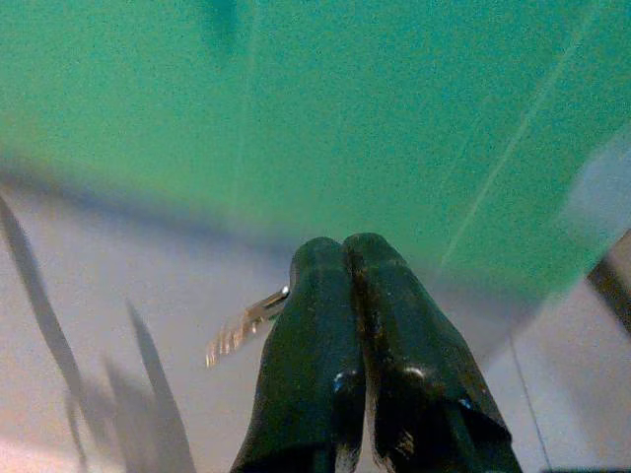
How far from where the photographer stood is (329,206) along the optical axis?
205mm

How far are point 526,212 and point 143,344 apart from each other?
0.298 metres

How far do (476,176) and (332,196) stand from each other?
0.224ft

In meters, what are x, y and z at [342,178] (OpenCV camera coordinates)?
(0.013, -0.025, 0.194)

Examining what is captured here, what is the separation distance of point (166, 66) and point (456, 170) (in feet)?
0.454

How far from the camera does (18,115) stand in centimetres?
20.8

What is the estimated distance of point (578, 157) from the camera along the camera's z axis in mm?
168

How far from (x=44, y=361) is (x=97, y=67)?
32.3 centimetres

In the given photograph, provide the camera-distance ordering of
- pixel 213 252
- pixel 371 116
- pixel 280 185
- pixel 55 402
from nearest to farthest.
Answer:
pixel 371 116
pixel 280 185
pixel 213 252
pixel 55 402

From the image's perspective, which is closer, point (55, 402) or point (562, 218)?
point (562, 218)

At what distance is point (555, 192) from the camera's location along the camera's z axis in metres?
0.179

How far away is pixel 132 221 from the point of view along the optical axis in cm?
24.6

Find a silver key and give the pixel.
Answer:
(244, 328)

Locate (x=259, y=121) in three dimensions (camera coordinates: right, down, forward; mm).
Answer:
(-25, -50, 184)

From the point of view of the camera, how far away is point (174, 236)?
0.808ft

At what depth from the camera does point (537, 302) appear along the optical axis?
8.68 inches

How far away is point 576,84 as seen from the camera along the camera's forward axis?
0.499 ft

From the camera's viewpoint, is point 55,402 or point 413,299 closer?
point 413,299
